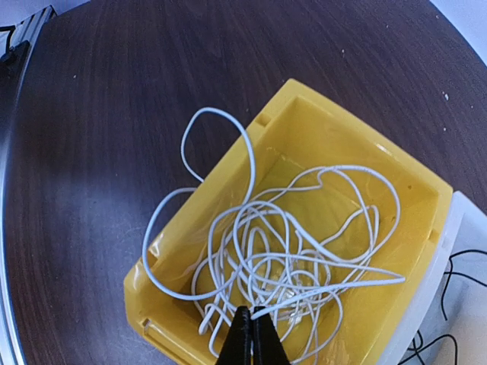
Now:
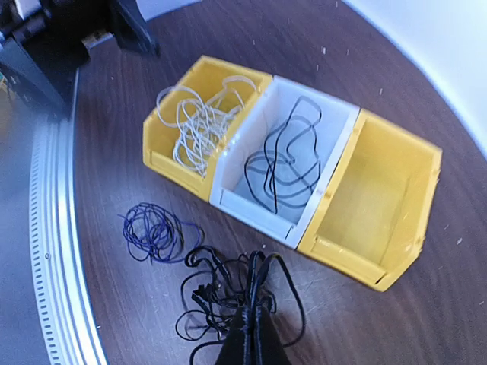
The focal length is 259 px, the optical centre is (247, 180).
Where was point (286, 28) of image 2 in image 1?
[387, 38]
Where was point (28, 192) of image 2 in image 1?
out of view
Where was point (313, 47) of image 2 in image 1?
[432, 88]
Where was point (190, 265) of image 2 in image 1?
out of view
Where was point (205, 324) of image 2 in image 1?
out of view
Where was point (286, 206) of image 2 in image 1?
out of view
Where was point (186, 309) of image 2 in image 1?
out of view
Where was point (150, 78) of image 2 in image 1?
[140, 89]
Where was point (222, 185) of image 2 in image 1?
out of view
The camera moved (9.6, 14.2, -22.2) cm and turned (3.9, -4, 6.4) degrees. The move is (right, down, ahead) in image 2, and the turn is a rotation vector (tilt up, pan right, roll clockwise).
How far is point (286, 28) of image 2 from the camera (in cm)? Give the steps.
Match in image 1: (387, 38)
Lens distortion: too large to triangulate
Estimated depth ≈ 48.9 cm
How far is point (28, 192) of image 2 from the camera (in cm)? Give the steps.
Match in image 1: out of view, so can't triangulate
Estimated depth ≈ 39.6 cm
